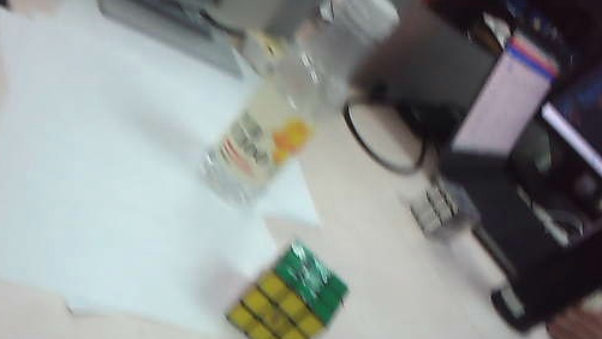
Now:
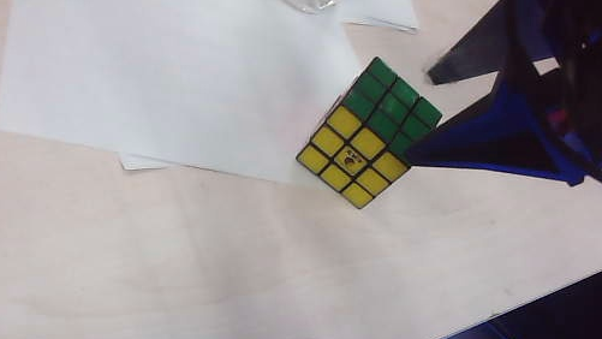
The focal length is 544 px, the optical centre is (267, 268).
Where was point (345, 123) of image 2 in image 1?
[274, 288]
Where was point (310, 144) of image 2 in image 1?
[241, 305]
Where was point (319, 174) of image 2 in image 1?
[246, 332]
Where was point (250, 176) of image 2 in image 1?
[185, 328]
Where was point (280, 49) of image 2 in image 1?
[212, 228]
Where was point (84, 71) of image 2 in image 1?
[42, 225]
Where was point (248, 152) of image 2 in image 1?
[183, 307]
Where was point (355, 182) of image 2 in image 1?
out of view
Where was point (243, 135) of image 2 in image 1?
[180, 293]
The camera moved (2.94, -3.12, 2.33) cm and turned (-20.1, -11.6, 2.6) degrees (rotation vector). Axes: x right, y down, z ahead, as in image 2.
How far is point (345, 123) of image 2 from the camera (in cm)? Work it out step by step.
In image 1: (274, 288)
Lens distortion: small
Without the rotation = (274, 288) rotated by (20.1, 11.6, -2.6) degrees = (387, 86)
Shift in x = 387 - 345 = 42 px
Pixels from centre = 387 - 267 = 120 px
Depth = (focal length * move right - pixels from centre * move ahead) / shift = (544 * 2.94 - 120 * 2.33) / 42 = (1599.36 - 279.6) / 42 = 1319.76 / 42 = 31.4 cm
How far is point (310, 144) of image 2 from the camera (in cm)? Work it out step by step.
In image 1: (241, 305)
Lens distortion: small
Without the rotation = (241, 305) rotated by (20.1, 11.6, -2.6) degrees = (351, 107)
Shift in x = 351 - 310 = 41 px
Pixels from centre = 351 - 267 = 84 px
Depth = (focal length * move right - pixels from centre * move ahead) / shift = (544 * 2.94 - 84 * 2.33) / 41 = (1599.36 - 195.72) / 41 = 1403.64 / 41 = 34.2 cm
